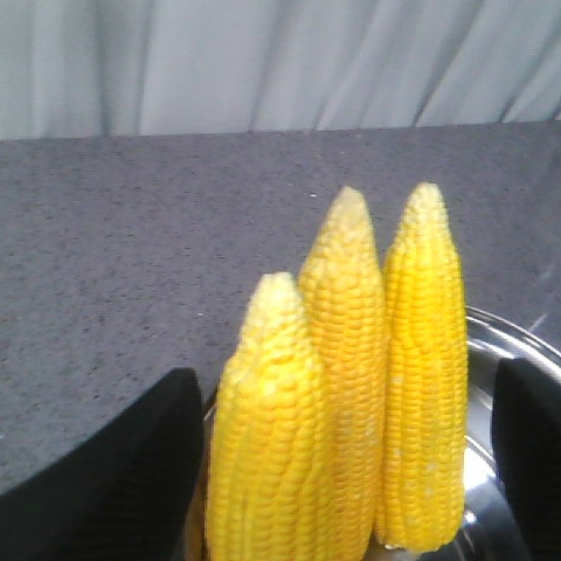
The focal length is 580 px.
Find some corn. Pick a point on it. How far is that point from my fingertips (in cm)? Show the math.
Where the fingertips would meet: pixel (347, 401), depth ≈ 12.0 cm
Corn: pixel (270, 505), depth ≈ 20.5 cm
Forward = object depth - fingertip depth = 20.5 - 12.0 = 8.5 cm
Right of the fingertips ≈ -2.7 cm
Down from the fingertips ≈ 5.7 cm
Total distance = sqrt(forward^2 + right^2 + down^2) = sqrt(8.5^2 + (-2.7)^2 + 5.7^2) = 10.6 cm
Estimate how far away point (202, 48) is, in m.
0.481
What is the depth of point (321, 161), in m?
0.583
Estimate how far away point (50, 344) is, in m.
0.376
